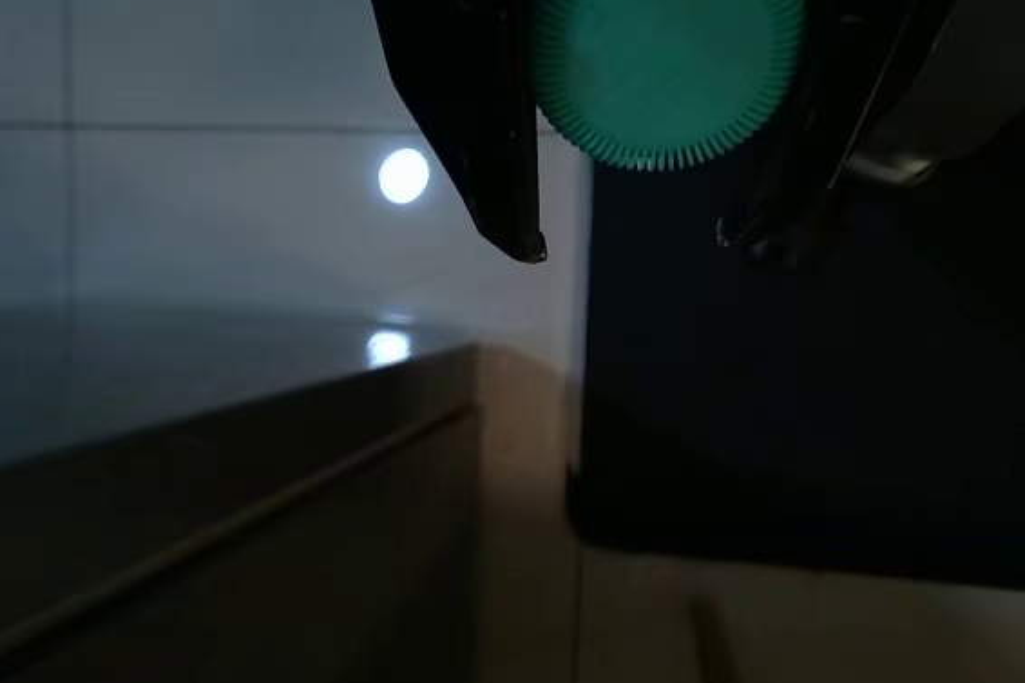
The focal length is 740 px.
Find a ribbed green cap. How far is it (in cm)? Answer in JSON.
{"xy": [665, 24], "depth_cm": 7.6}
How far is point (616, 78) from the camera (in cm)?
8.0
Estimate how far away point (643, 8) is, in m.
0.074
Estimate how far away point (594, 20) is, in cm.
7.4
